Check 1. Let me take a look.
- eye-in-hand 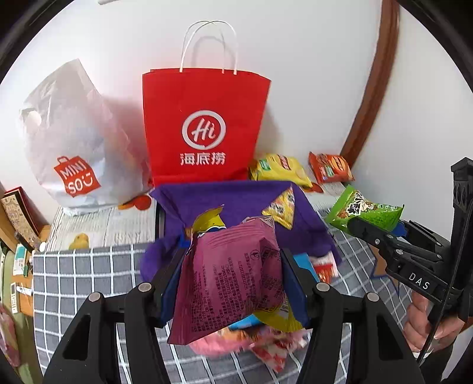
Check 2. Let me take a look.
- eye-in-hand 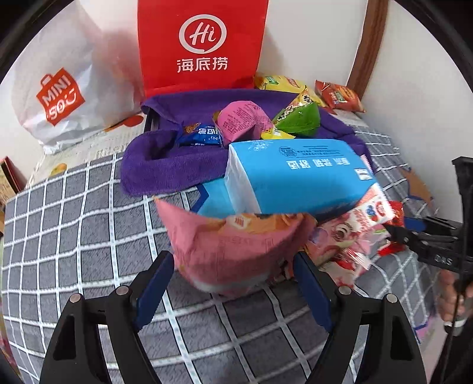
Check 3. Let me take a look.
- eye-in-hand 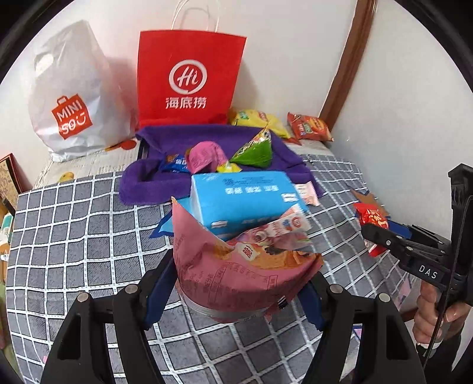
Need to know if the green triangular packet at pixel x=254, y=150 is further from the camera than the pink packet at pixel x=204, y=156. Yes.
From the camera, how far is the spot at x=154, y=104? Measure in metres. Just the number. 0.342
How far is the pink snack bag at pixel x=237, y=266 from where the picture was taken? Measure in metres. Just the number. 0.084
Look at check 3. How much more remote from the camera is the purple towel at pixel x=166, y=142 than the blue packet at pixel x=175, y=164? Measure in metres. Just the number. 0.067
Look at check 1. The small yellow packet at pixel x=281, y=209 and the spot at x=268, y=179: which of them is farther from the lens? spot at x=268, y=179
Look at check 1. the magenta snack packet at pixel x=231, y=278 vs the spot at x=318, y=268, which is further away spot at x=318, y=268
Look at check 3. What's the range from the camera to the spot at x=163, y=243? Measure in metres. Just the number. 0.229
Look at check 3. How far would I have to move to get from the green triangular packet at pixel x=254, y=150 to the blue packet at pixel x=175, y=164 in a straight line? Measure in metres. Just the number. 0.155
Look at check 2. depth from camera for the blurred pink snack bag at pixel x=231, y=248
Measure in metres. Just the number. 0.096
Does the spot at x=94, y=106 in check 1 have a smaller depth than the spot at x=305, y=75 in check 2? Yes.
